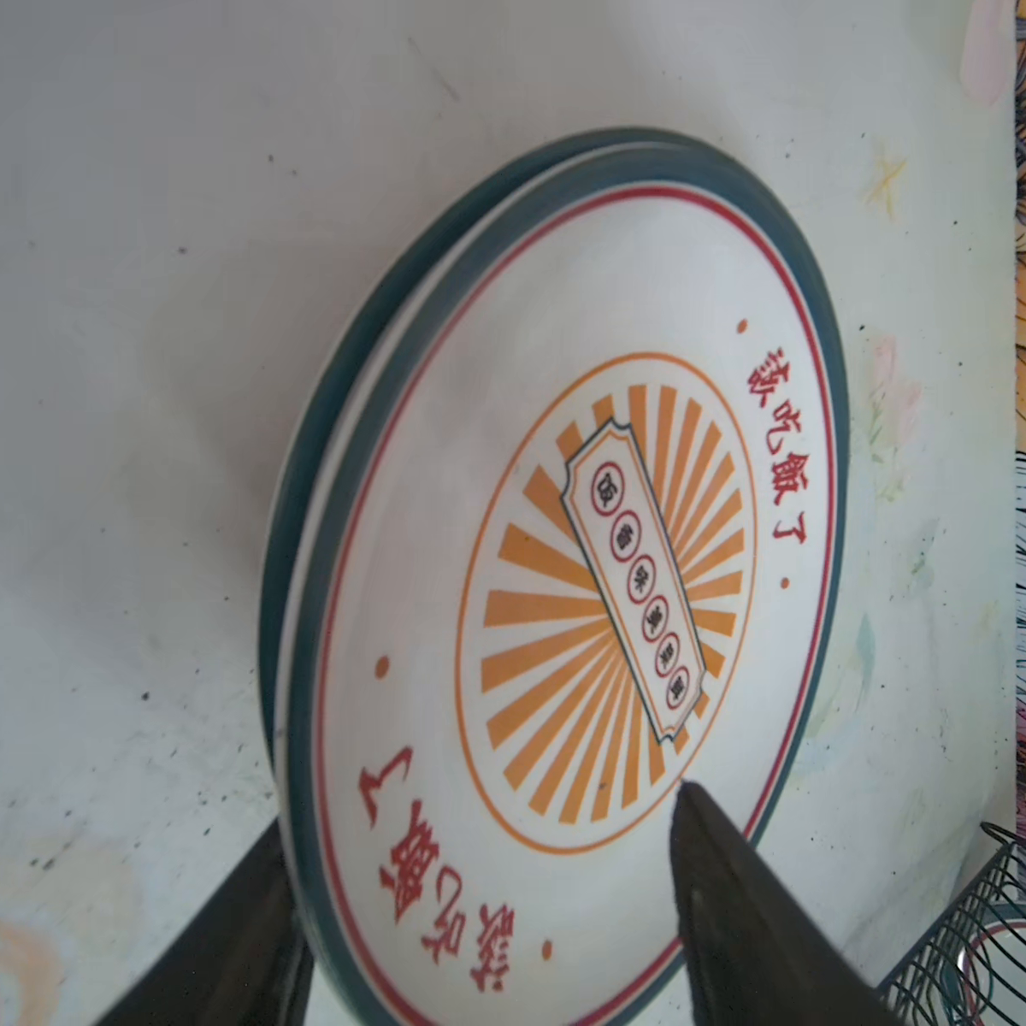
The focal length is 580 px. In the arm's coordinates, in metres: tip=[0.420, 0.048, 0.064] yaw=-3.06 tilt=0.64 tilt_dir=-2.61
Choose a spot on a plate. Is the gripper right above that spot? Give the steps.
Plate: at (561, 614)
Spot straight below the gripper: (447, 769)
Gap right in the image ≈ 0.036 m
Gap up in the image ≈ 0.018 m
Image right, in the arm's axes = (cos(yaw), sin(yaw)) = (cos(-3.06), sin(-3.06)) = (-0.997, -0.082)
Image up, in the arm's axes = (-sin(yaw), cos(yaw)) = (0.082, -0.997)
Move = gap right × image right + gap up × image up = 0.036 × (-0.997, -0.082) + 0.018 × (0.082, -0.997) = (-0.034, -0.021) m
Goal = tip + move = (0.420, 0.048) + (-0.034, -0.021) = (0.386, 0.027) m
Length of the move = √((-0.034)² + (-0.021)²) = 0.040 m
Lined up (within 0.02 m)? 0.040 ≥ 0.02, so no
